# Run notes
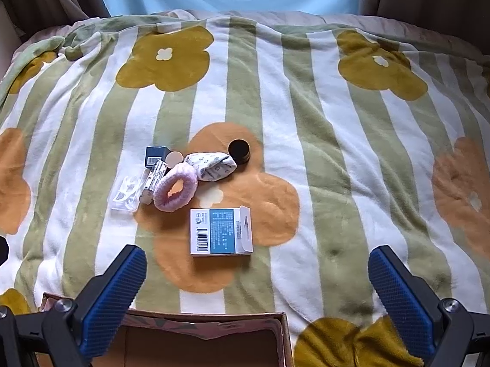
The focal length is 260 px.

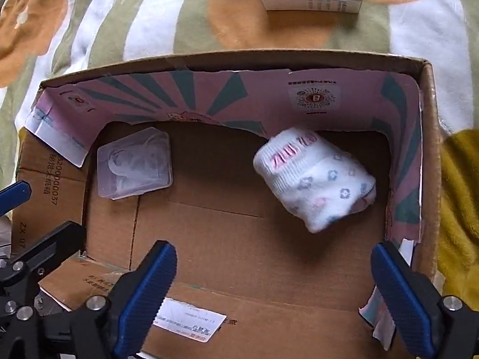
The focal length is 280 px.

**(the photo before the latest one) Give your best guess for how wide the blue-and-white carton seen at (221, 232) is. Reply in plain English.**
It measures about 8.5 centimetres.

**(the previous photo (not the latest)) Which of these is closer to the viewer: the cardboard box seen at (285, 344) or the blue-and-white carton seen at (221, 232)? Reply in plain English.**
The cardboard box is in front.

